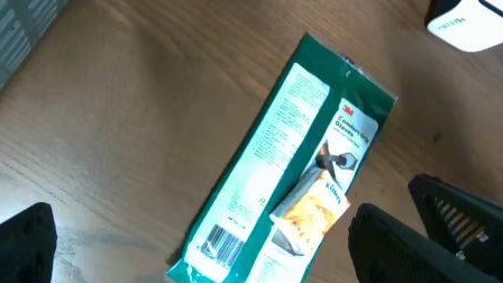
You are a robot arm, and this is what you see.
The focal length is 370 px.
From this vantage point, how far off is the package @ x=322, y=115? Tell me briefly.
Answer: The package @ x=322, y=115 is at a depth of 41.0 centimetres.
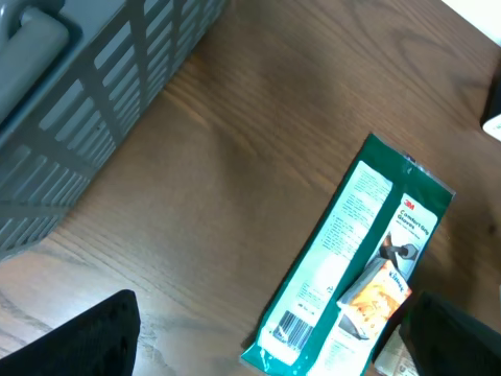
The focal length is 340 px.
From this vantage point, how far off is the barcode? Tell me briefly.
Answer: The barcode is at a depth of 36.0 centimetres.
